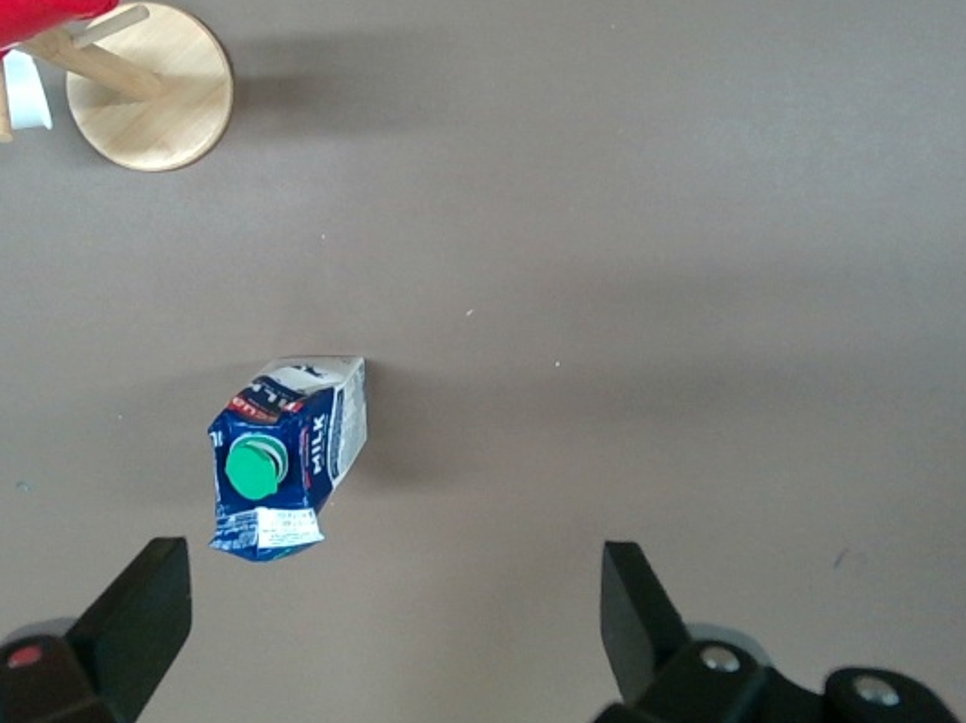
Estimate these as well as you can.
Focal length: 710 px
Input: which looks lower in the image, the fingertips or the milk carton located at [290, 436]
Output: The fingertips.
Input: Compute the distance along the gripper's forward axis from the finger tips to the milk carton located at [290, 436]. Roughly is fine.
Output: 0.23 metres forward.
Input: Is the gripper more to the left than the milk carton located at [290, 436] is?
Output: No.
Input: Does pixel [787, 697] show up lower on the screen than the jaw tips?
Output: Yes.
